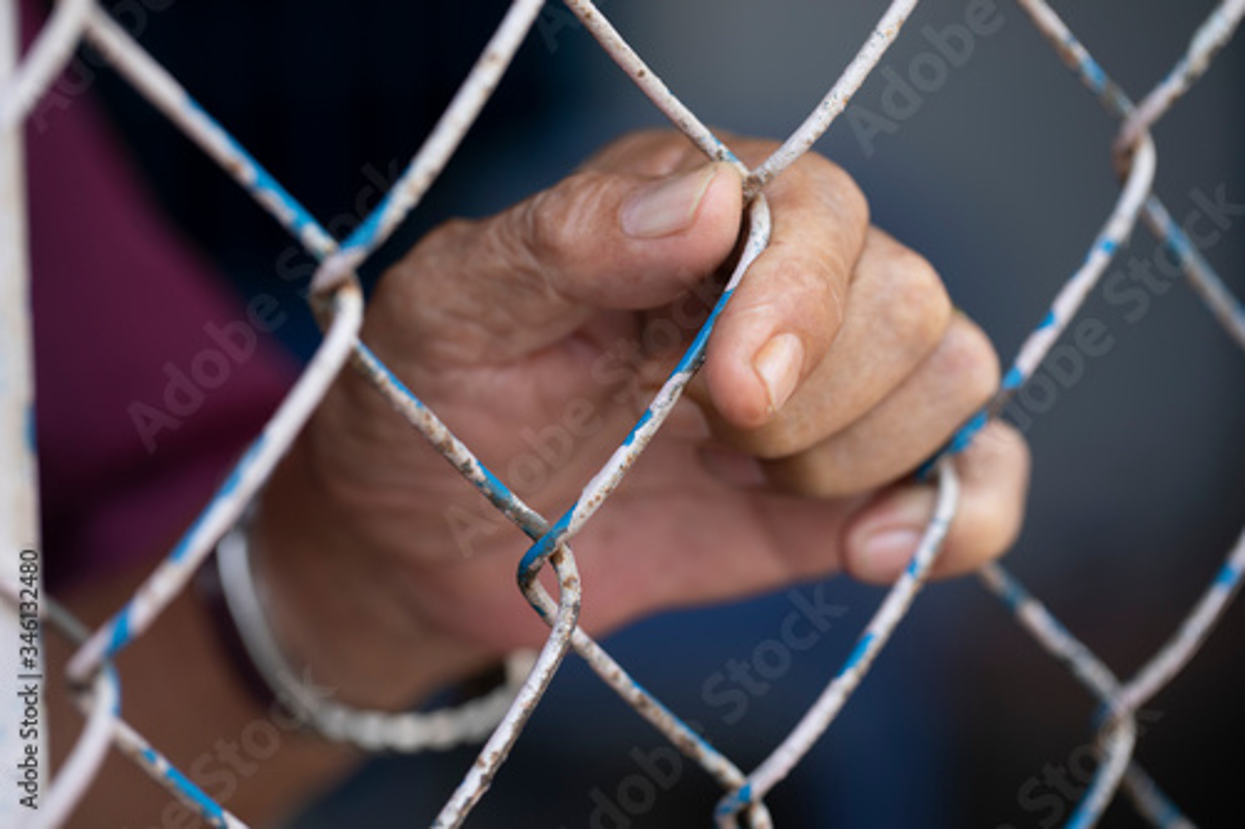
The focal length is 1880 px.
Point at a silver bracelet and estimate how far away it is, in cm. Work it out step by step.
Location: (339, 713)
Opposite edges: (225, 606), (479, 740)
Span in pixels = √((479 − 225)² + (740 − 606)²) = 287 px
Physical span ≈ 5.2 cm
Distance = focal length × physical span ÷ span in pixels = 1880 × 5.2 ÷ 287 = 34.1 cm
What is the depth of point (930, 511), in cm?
28.7
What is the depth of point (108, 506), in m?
0.38
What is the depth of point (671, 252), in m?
0.23
